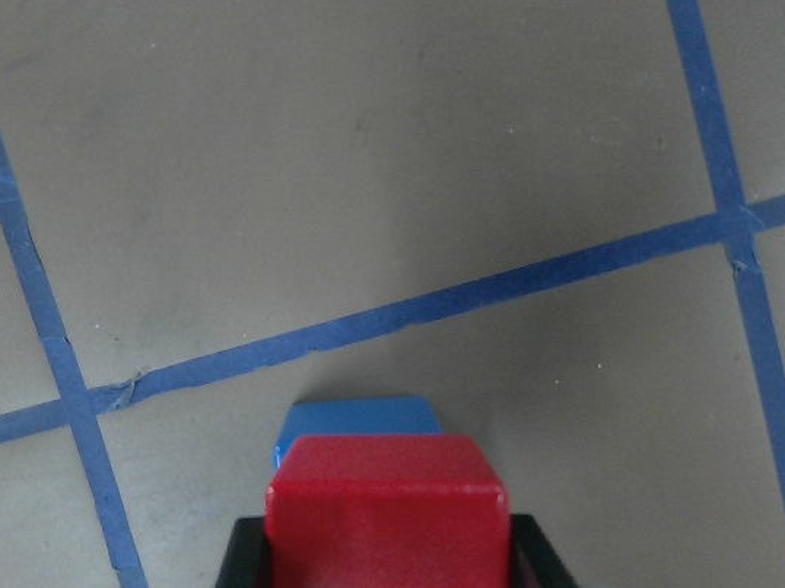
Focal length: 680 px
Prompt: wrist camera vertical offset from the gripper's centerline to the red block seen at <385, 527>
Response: up 0.5 in

